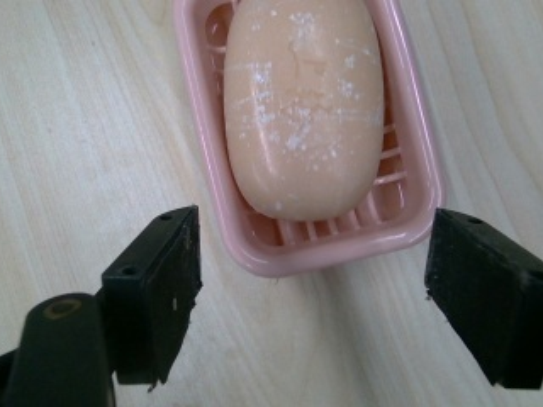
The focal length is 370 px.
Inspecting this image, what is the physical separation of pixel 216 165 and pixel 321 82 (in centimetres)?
4.7

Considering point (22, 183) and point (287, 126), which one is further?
point (22, 183)

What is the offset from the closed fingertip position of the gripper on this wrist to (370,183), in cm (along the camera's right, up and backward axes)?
(2.5, 1.3, -1.9)

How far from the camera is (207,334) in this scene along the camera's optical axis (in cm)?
16.7

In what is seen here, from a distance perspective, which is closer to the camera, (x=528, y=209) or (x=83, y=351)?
(x=83, y=351)

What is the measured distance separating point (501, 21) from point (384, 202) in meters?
0.10

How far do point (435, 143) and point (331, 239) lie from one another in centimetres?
5.3

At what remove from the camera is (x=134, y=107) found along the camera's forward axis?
0.563ft

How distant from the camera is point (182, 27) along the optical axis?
0.14 metres

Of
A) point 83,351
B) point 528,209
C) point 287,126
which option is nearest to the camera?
point 83,351

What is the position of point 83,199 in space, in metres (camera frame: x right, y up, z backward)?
(-0.086, 0.002, -0.171)

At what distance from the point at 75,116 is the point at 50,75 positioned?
23 mm

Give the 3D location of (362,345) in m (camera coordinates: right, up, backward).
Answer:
(0.041, -0.064, -0.165)

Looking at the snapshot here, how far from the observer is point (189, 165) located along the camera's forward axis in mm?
170

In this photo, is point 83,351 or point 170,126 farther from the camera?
point 170,126

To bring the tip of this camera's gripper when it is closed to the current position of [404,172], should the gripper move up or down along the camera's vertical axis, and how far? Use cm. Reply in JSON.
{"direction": "up", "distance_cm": 1.9}

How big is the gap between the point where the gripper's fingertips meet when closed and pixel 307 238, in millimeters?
32

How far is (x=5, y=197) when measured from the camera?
0.17 meters

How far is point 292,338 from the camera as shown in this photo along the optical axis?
166 millimetres

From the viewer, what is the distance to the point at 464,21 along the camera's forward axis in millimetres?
167

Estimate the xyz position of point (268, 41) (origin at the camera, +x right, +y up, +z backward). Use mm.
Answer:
(-1, 55, -126)

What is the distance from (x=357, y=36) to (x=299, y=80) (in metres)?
0.03

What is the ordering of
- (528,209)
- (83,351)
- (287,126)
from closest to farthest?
(83,351), (287,126), (528,209)

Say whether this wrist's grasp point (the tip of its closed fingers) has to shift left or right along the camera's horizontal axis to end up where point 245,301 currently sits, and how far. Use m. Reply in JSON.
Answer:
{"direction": "left", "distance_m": 0.023}

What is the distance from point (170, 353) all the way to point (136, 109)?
0.420 ft

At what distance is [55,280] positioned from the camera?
0.17 metres

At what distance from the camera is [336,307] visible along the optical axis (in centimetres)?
16.6
